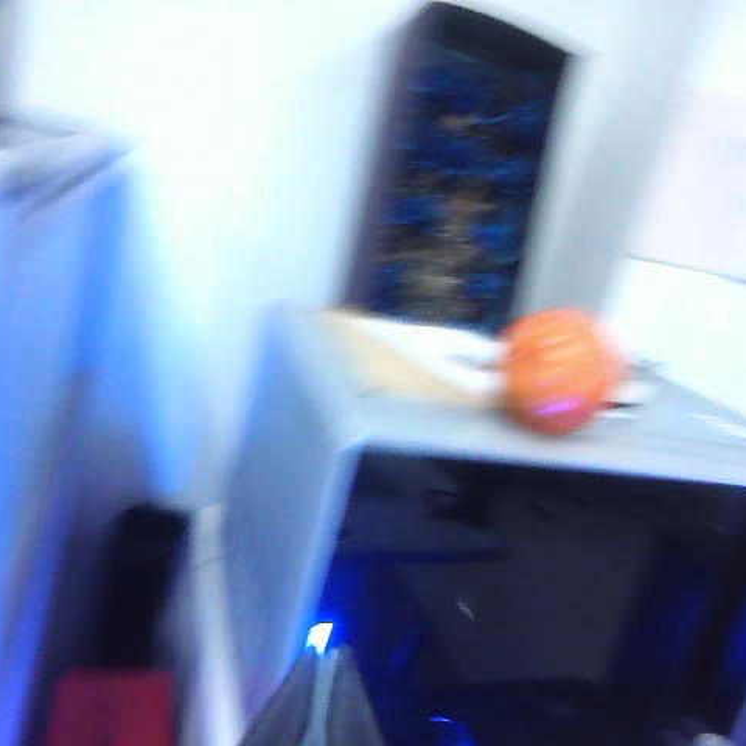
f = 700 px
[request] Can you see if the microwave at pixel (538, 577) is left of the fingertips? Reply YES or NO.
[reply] NO
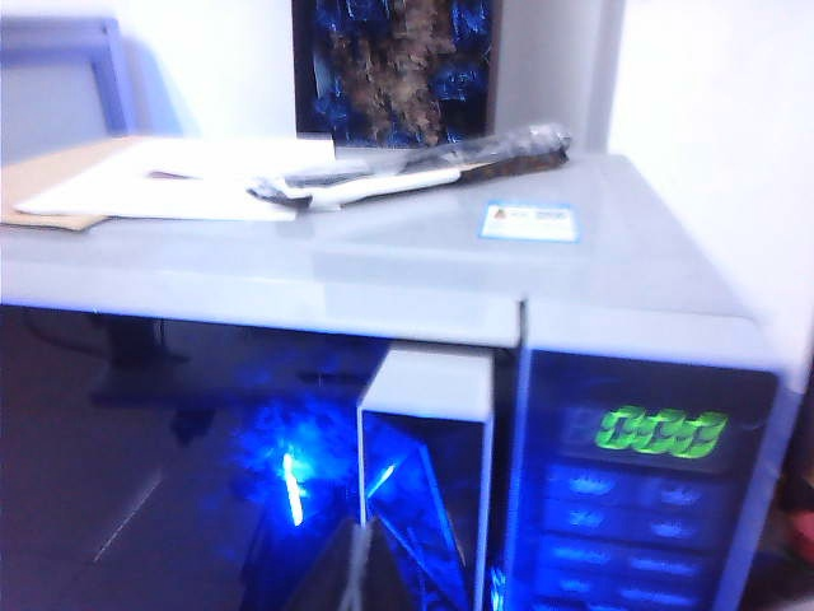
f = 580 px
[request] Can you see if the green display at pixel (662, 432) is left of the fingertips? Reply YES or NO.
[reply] NO
